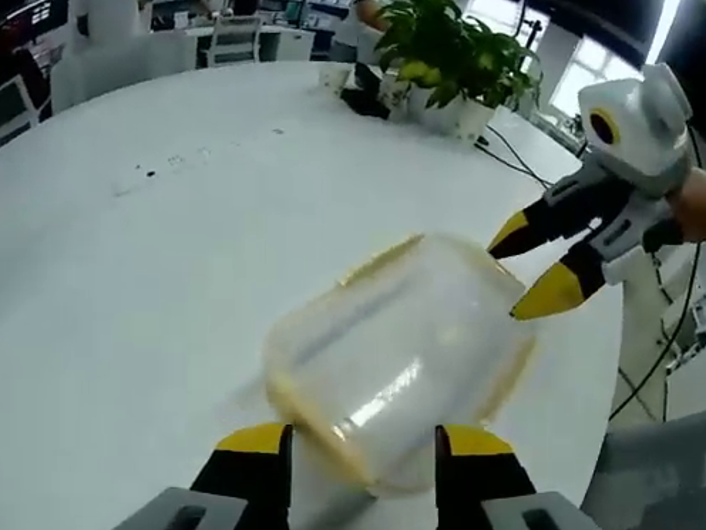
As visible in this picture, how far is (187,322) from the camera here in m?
0.199

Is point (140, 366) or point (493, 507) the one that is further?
point (140, 366)

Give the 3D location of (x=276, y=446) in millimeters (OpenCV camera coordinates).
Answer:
(-26, 58, 83)

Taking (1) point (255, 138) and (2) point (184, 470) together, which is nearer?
(2) point (184, 470)

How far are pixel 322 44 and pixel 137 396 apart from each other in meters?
5.271

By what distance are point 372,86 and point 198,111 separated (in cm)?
42.2

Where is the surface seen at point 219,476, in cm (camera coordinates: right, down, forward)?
(-3.7, 5.6, 6.1)

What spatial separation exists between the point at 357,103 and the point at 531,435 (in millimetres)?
671

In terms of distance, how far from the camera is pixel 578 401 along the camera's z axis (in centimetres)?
23.0

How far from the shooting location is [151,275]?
0.710ft

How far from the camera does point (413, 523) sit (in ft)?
0.454

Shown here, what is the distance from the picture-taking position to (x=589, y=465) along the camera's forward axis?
17.8cm

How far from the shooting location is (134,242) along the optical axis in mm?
233

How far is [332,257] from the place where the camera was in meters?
0.278

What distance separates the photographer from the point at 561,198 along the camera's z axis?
0.184 metres

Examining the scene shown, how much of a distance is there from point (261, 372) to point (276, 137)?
35.9 cm

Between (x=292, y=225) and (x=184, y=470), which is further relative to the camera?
(x=292, y=225)
